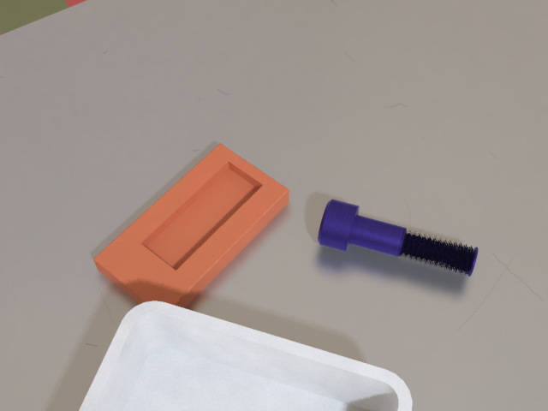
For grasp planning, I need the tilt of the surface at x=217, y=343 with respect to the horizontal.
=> 90°
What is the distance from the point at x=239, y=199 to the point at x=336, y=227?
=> 6.0 centimetres
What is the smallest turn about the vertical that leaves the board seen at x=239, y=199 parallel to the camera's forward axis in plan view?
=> 40°
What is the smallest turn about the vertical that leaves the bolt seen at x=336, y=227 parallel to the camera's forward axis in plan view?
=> 71°
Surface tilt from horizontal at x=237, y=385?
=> 0°
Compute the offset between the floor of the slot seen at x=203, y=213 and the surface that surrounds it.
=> 0.7 centimetres
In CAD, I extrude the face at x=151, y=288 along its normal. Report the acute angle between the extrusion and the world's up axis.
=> 0°
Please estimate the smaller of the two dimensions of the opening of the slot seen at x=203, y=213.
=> 2.5 centimetres
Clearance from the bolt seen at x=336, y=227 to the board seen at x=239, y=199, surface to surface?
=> 2.3 centimetres
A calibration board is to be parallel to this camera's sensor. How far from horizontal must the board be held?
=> 33°
